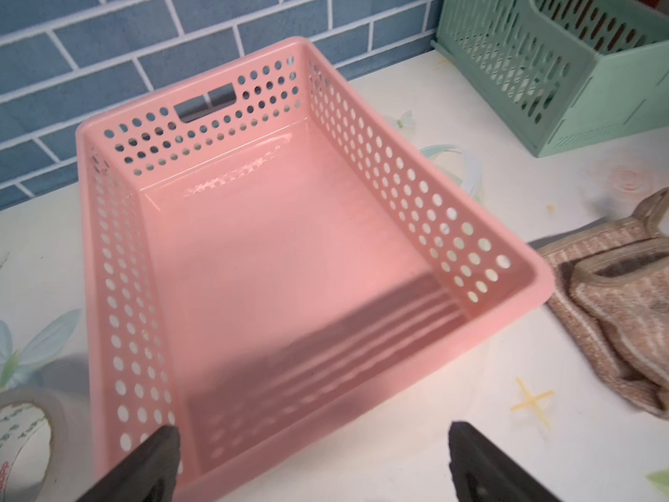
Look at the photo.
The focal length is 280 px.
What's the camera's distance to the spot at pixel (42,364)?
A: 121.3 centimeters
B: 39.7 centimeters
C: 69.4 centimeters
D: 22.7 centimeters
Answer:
D: 22.7 centimeters
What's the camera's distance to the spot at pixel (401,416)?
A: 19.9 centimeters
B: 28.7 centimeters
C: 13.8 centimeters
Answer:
A: 19.9 centimeters
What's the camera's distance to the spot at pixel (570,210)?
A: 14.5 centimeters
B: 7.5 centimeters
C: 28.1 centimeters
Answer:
C: 28.1 centimeters
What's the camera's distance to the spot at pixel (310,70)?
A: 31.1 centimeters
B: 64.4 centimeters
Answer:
A: 31.1 centimeters
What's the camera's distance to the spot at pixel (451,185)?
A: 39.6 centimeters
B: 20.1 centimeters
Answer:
B: 20.1 centimeters
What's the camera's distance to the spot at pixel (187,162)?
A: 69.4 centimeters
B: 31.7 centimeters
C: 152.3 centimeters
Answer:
B: 31.7 centimeters
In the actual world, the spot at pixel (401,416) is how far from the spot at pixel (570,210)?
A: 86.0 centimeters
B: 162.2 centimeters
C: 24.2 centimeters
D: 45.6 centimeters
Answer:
C: 24.2 centimeters
